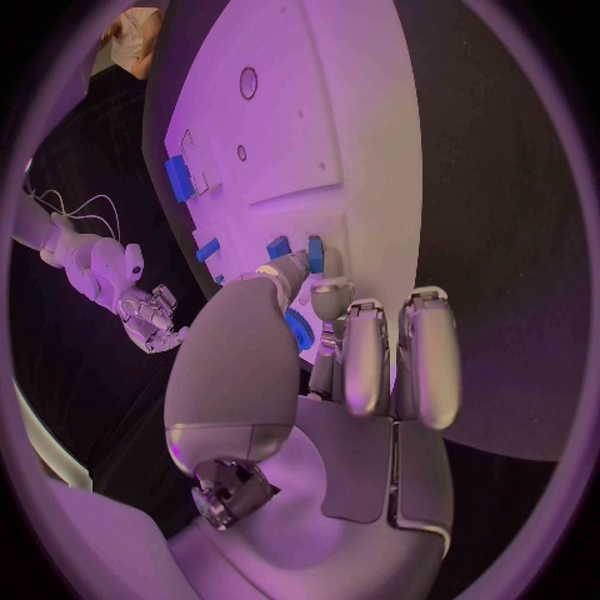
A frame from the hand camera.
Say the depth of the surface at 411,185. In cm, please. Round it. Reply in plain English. The depth of the surface at 411,185 is 7 cm.
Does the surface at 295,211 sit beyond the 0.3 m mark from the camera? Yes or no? No
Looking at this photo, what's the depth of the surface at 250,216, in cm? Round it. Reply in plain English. The surface at 250,216 is at a depth of 18 cm.
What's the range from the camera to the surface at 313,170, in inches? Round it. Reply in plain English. From where the picture was taken, the surface at 313,170 is about 4 in away.
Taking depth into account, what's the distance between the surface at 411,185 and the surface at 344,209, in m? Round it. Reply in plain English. A straight line from the surface at 411,185 to the surface at 344,209 would be 0.05 m long.
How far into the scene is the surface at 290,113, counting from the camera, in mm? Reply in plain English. The distance between the lens and the surface at 290,113 is 85 mm.
